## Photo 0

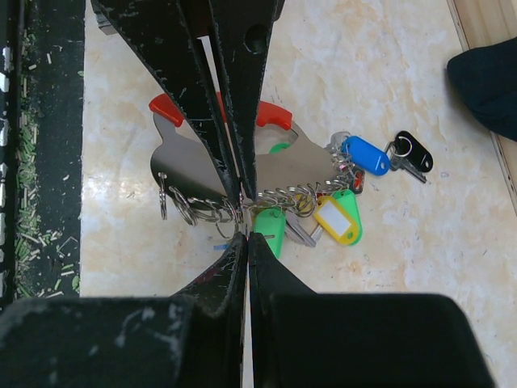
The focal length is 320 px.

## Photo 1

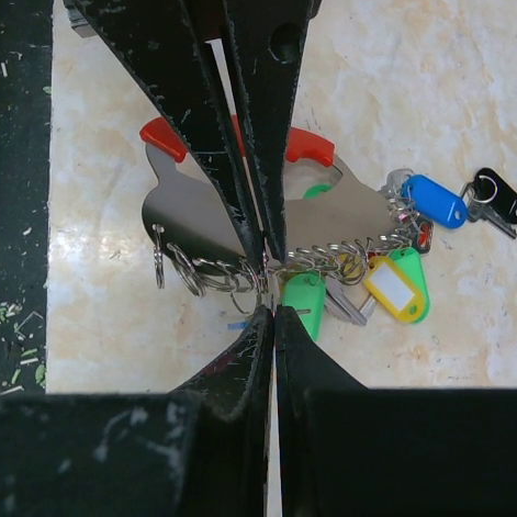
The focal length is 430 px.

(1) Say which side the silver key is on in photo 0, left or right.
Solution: Right
